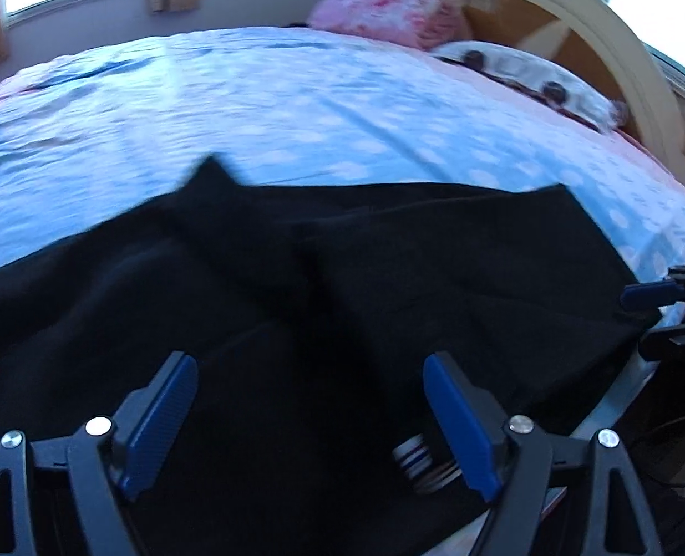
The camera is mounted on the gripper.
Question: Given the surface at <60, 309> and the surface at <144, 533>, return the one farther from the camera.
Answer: The surface at <60, 309>.

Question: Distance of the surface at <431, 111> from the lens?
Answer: 42.4 centimetres.

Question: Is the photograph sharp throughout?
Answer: No, parts of the image are blurred.

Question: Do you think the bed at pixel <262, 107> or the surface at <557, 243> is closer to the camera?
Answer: The surface at <557, 243>.

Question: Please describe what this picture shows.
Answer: A gripper is positioned over a black garment spread on a bed with a light blue patterned sheet, with pillows and a curved headboard in the background.

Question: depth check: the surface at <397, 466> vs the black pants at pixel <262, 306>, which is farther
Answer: The black pants at pixel <262, 306>.

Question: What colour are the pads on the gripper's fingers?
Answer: Dark blue

